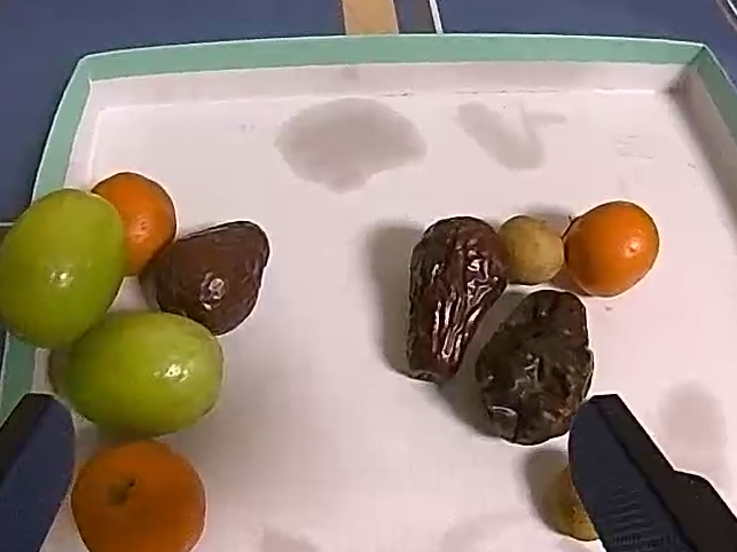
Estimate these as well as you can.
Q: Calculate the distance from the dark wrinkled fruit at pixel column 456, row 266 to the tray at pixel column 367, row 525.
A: They're about 8.6 cm apart.
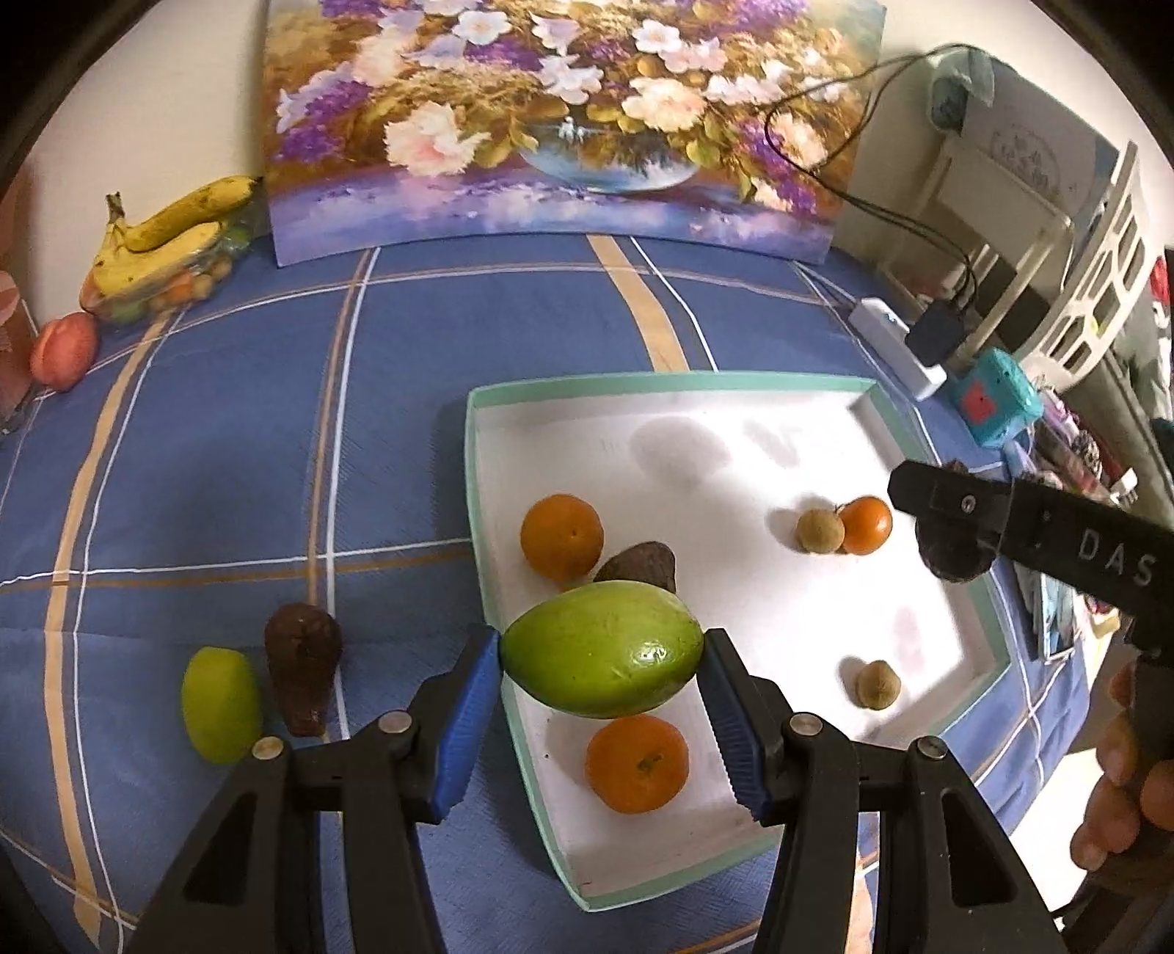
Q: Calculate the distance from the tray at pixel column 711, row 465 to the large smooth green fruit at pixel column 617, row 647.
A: They're about 16.9 cm apart.
